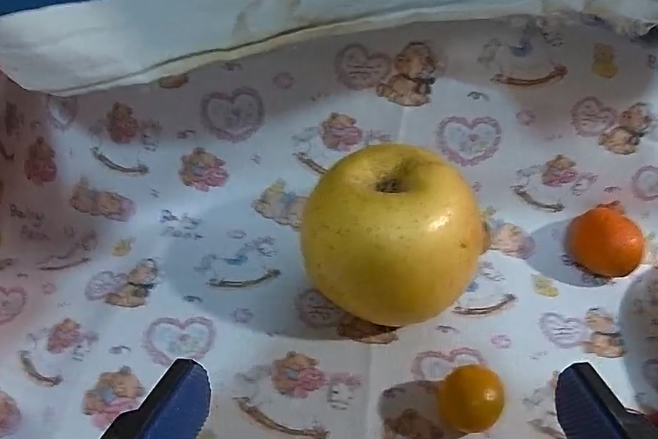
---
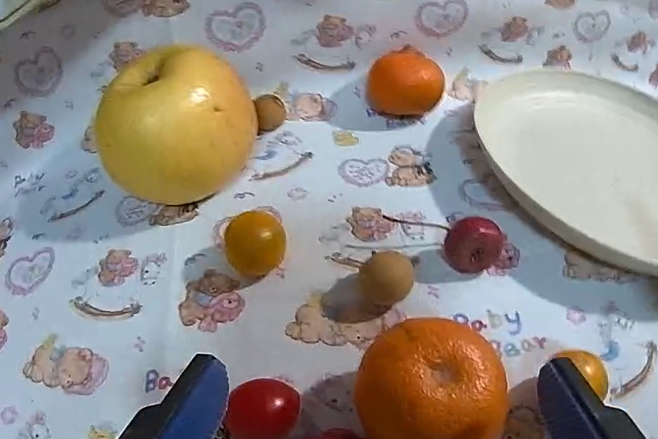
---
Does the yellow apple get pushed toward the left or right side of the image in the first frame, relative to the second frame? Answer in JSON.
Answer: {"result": "right"}
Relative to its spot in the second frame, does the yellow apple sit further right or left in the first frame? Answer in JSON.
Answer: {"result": "right"}
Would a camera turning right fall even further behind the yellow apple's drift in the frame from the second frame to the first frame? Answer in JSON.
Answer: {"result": "no"}
